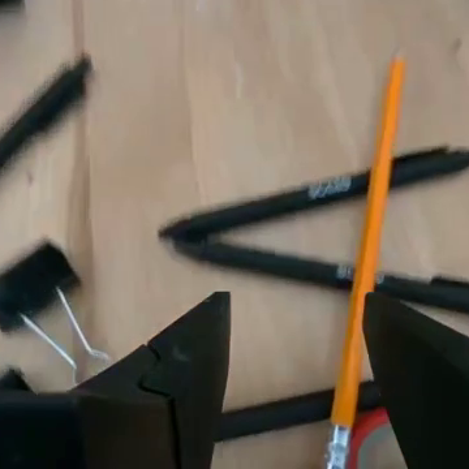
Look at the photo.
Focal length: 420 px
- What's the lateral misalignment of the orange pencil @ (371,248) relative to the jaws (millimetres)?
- Just about 35 millimetres right.
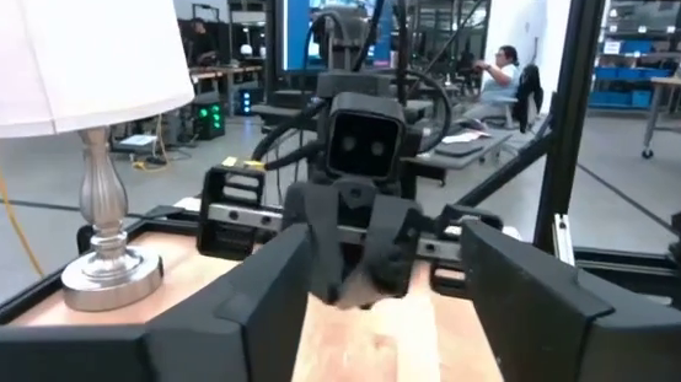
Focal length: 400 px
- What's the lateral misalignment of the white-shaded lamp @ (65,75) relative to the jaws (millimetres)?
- Just about 292 millimetres left.
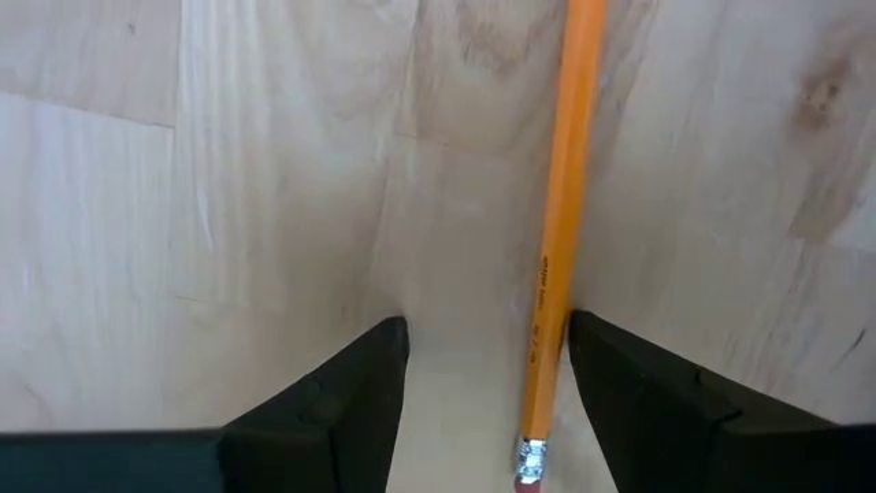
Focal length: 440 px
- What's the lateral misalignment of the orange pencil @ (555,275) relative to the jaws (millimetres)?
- Just about 13 millimetres right.
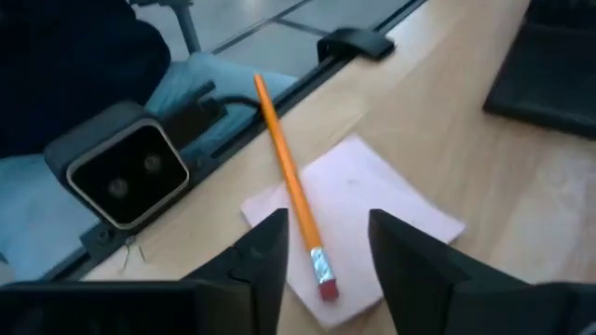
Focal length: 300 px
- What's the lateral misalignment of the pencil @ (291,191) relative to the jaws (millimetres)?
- Just about 15 millimetres left.
